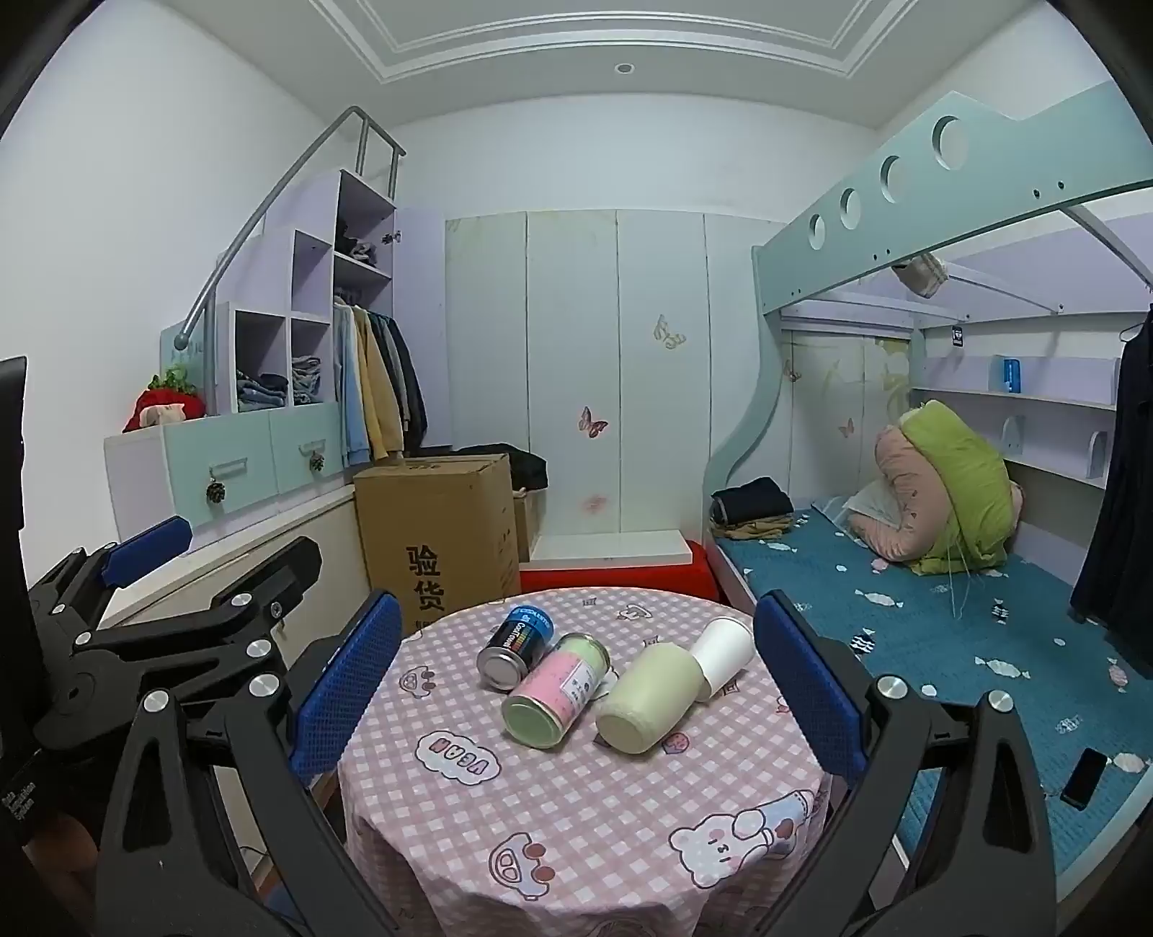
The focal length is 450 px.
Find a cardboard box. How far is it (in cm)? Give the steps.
Location: (526, 502)
Edge pixels: (528, 491), (528, 559)
Size in the image = 559 − 491 = 68 px
Actual size ≈ 27.7 cm
Distance = focal length × actual size / size in the image = 450 × 27.7 / 68 = 183.3 cm
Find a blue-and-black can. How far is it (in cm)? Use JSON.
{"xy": [518, 646], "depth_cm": 48.1}
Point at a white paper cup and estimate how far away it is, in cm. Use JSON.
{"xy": [722, 649], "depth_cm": 45.0}
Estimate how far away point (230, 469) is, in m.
0.86
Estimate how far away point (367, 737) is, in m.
0.38
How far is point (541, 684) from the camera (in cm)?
39.9
